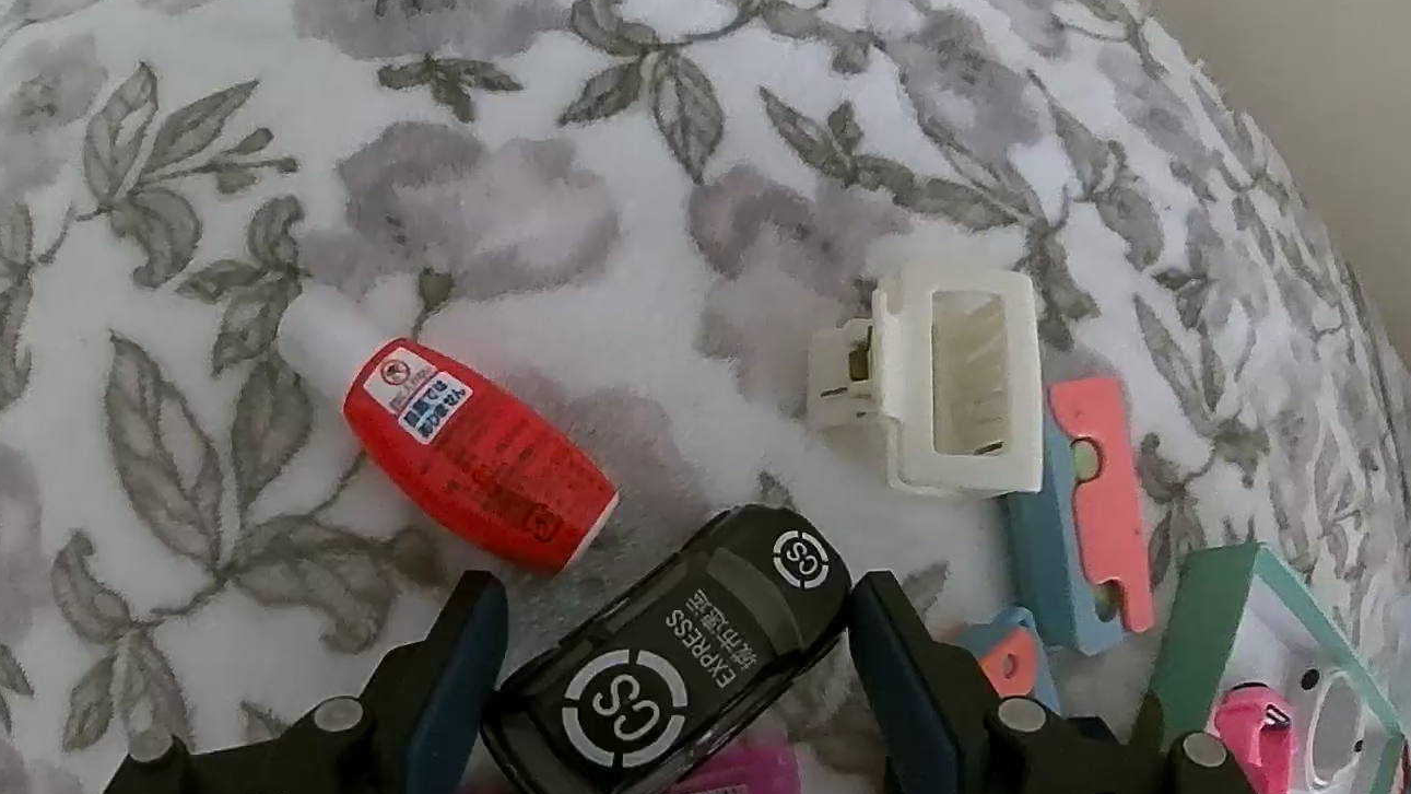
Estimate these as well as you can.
Input: Jaw opening for the red bottle near <454, 438> (cm)? Just the number.
Output: 2.6
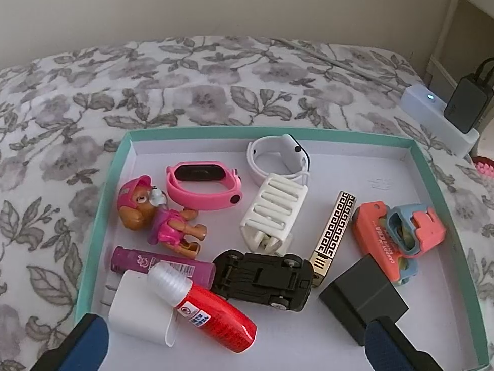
Input: Jaw opening for the black toy car near <274, 281> (cm)? Just the number.
Output: 3.3
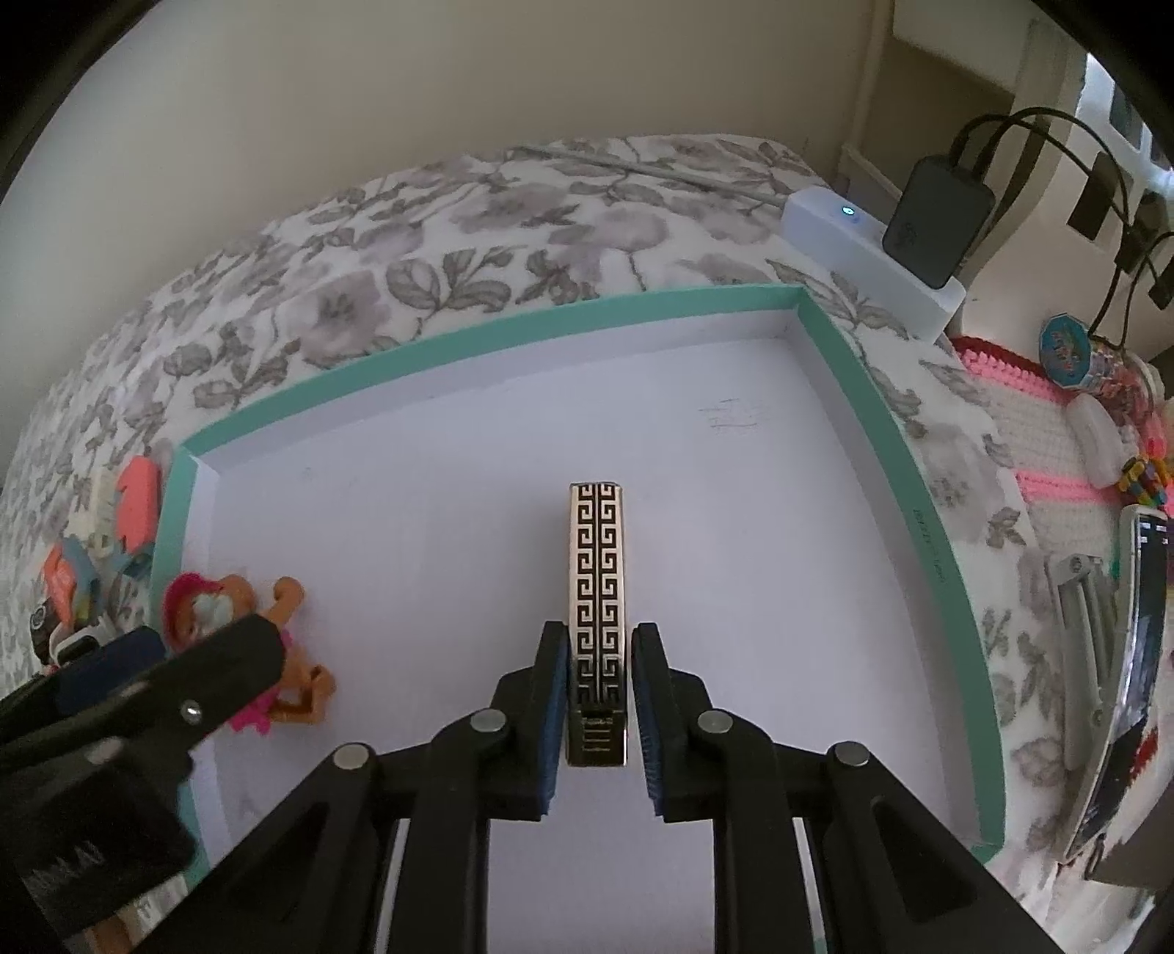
Input: Jaw opening for the gold patterned bar near <596, 707> (cm)? Just the number.
Output: 1.5
